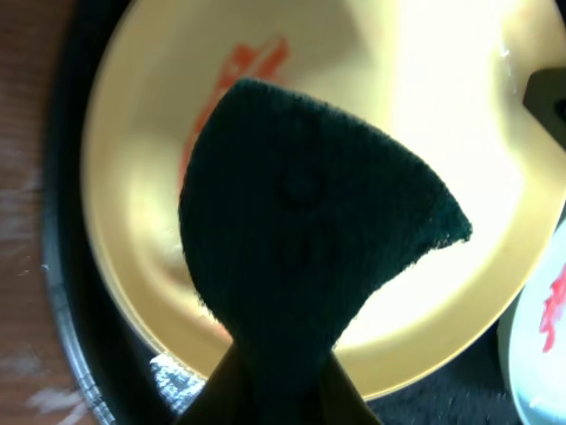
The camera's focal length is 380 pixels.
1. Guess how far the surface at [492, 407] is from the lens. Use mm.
229 mm
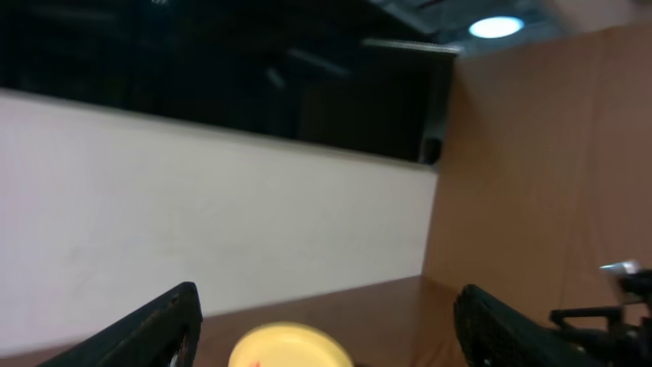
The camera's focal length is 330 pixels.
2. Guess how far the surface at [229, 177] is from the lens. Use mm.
665 mm
